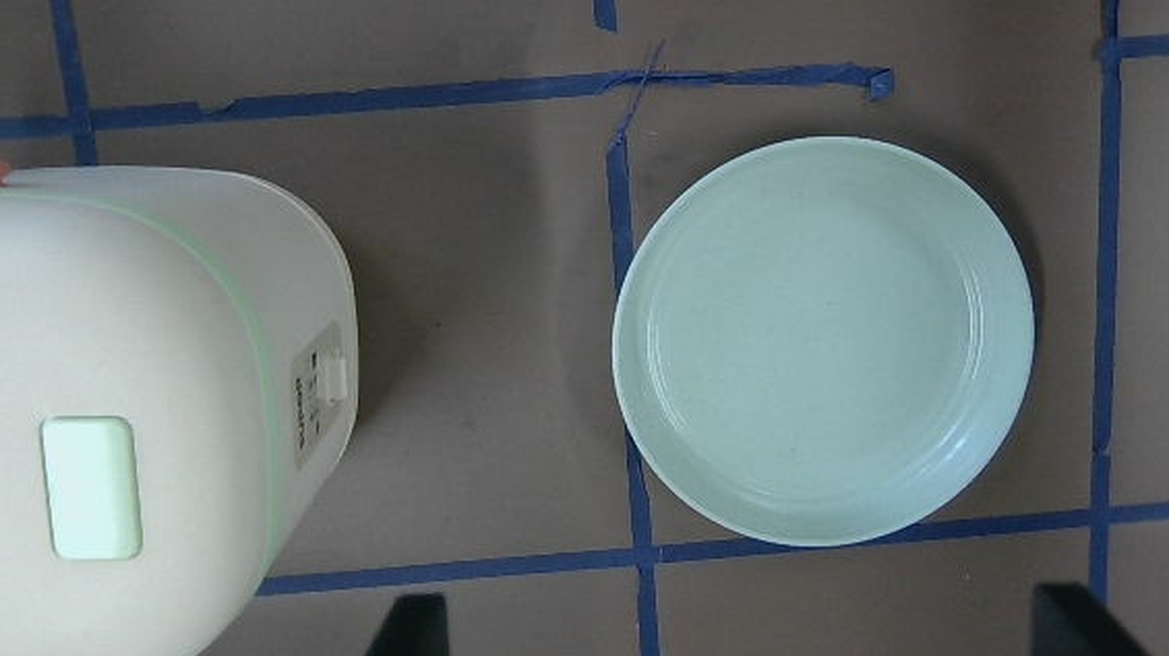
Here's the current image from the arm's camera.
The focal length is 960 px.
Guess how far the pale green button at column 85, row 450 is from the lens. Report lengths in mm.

Around 279 mm

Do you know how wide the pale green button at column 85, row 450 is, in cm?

Around 2.5 cm

